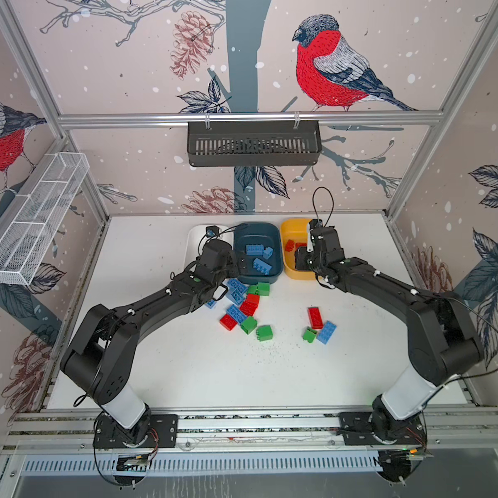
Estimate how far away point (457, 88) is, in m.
0.866
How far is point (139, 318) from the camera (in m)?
0.499
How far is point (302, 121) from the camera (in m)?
0.913
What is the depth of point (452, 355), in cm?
47.3
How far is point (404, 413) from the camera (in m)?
0.611
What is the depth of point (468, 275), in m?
0.853
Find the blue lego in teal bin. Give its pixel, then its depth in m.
(252, 248), 1.098 m
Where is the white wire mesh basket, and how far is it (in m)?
(16, 256), 0.714 m
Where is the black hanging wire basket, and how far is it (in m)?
(215, 143), 0.956 m
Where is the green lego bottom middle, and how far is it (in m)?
(250, 323), 0.906 m
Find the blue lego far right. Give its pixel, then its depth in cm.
(324, 335), 89.5 cm
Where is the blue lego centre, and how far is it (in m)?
(234, 310), 0.945 m
